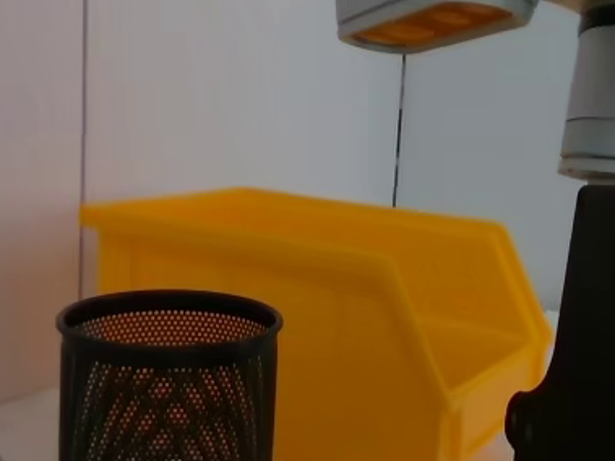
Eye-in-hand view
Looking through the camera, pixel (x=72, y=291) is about 0.609 metres away.
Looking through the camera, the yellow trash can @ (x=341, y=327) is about 0.449 metres away.
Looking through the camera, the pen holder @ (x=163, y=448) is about 0.349 metres away.
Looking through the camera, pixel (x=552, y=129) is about 0.857 metres away.
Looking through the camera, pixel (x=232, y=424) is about 0.355 metres away.
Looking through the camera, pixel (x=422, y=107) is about 0.917 metres away.
